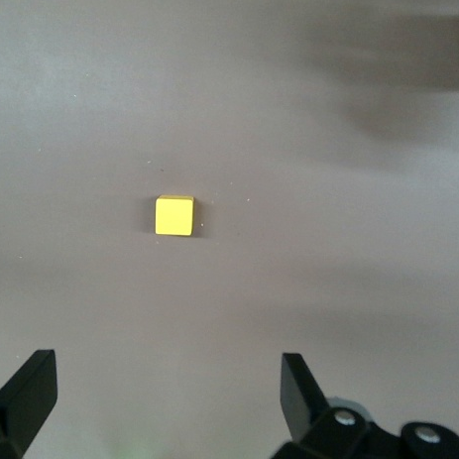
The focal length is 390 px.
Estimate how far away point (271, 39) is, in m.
0.522
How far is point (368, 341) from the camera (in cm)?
59.4
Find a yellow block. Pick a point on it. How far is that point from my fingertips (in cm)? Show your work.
Where the fingertips would meet: at (172, 362), depth ~ 16.4 cm
Yellow block: at (173, 210), depth ~ 52.3 cm
Forward = object depth - fingertip depth = 52.3 - 16.4 = 35.9 cm
Right of the fingertips ~ -2.1 cm
Down from the fingertips ~ -7.6 cm
Total distance = sqrt(forward**2 + right**2 + down**2) = sqrt(35.9**2 + (-2.1)**2 + (-7.6)**2) = 36.8 cm
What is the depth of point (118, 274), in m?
0.594
